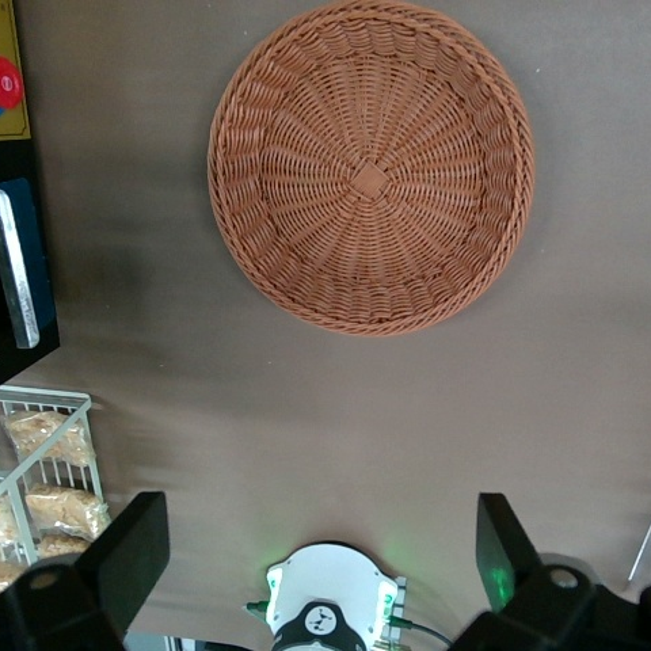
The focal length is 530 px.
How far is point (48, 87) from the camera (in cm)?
51.4
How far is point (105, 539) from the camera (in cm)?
12.1
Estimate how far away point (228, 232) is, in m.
0.506
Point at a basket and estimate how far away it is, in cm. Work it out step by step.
Position in the image: (372, 152)
Endpoints: (209, 167), (533, 167)
Apparent size = 533 − 209 = 324 px
Actual size ≈ 29.1 cm
Depth = focal length × actual size / apparent size = 530 × 29.1 / 324 = 47.6 cm
